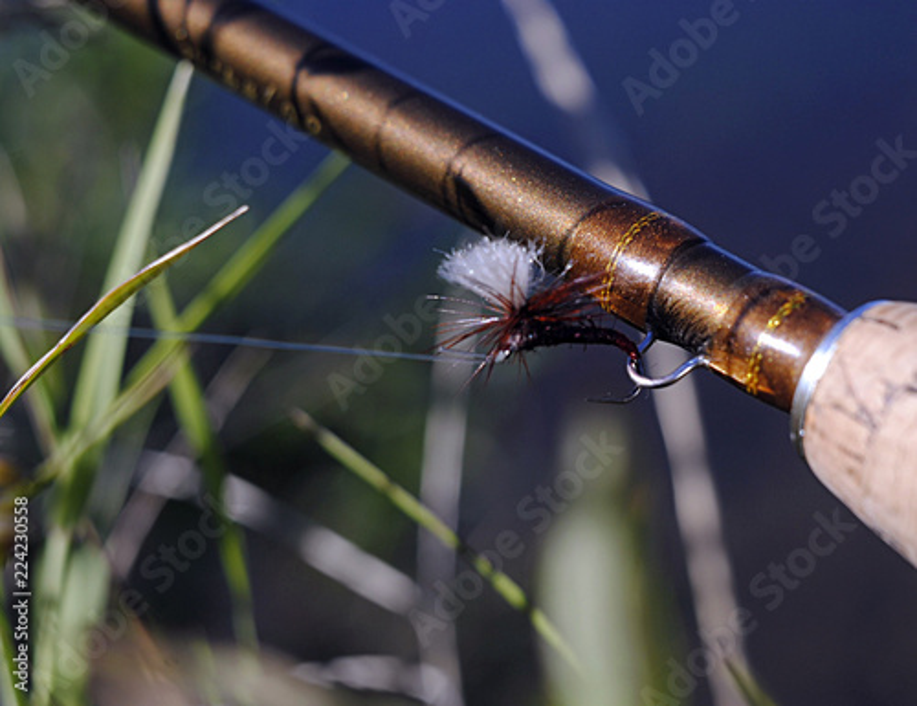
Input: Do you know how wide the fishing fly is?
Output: Approx. 1.0 centimetres.
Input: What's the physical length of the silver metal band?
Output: Approx. 1.1 centimetres.
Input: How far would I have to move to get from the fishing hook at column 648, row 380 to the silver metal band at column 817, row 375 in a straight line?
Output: Approx. 1.3 centimetres.
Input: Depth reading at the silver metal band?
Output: Approx. 8.7 centimetres.
